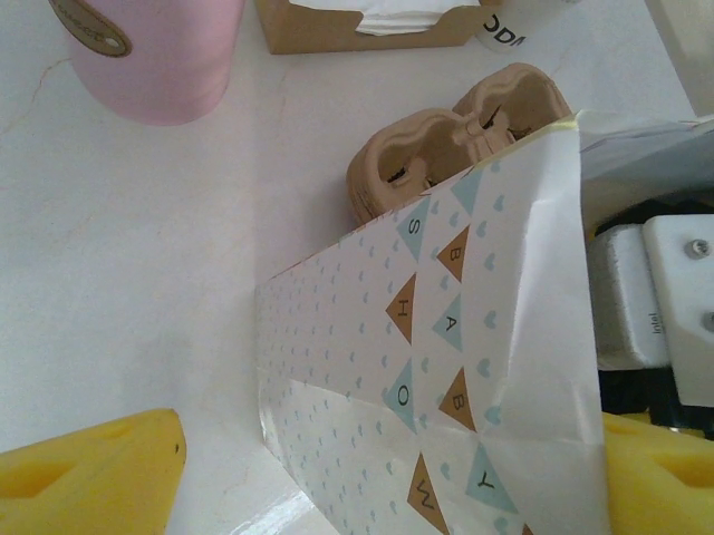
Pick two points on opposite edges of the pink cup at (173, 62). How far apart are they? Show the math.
Real size ~ 9.5 cm
Edge pixels: (73, 62), (231, 62)
Size in pixels = 231 - 73 = 158 px
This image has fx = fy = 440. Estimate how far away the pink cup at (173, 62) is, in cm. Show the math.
Depth = focal length * real size / size in pixels = 440 * 9.5 / 158 = 26.5 cm
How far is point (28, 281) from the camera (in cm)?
26.2
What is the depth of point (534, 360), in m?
0.067
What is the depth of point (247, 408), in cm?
29.9
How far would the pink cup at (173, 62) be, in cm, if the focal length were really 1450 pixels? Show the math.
Depth = focal length * real size / size in pixels = 1450 * 9.5 / 158 = 87.2 cm
